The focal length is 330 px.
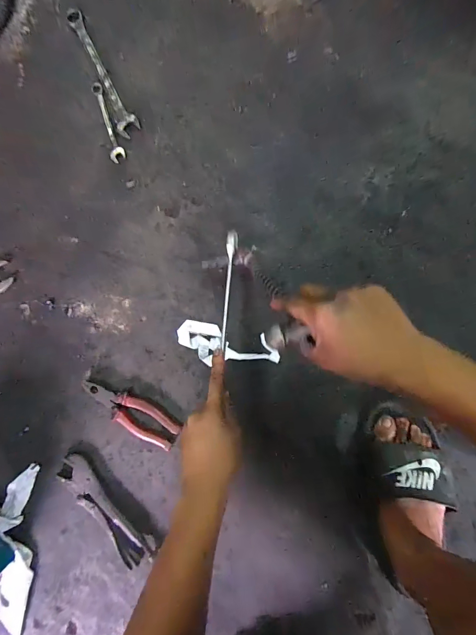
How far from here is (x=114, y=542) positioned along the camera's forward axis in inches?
23.01

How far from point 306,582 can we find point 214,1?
109.5 centimetres

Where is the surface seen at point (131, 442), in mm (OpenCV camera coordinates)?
(-191, 225, 596)

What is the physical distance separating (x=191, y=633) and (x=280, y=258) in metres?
0.515

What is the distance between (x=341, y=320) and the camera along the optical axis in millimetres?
310

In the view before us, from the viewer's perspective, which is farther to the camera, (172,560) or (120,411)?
(120,411)

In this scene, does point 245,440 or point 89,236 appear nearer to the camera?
point 245,440

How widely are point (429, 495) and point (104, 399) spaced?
541 mm

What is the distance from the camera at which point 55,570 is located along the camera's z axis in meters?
0.588

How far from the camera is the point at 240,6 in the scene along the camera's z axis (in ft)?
2.179

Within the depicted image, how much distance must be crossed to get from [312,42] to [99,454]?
87.0cm

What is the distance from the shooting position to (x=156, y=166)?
650 mm

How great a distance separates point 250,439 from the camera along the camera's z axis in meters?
0.585

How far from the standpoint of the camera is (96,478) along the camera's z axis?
59.5 centimetres

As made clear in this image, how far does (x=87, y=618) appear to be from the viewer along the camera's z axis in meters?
0.588

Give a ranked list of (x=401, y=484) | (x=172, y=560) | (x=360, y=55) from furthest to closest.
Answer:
(x=360, y=55) > (x=401, y=484) > (x=172, y=560)

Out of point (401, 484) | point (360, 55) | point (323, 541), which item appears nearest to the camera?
point (401, 484)

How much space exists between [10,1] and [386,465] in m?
1.173

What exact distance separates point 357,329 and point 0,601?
0.776 metres

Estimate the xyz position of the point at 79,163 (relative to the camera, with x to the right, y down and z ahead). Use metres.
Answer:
(-0.315, -0.306, 0.660)

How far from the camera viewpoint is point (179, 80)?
0.657m

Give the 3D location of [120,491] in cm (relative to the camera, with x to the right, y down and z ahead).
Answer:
(-20.8, 30.8, 58.7)

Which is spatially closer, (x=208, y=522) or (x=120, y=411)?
(x=208, y=522)
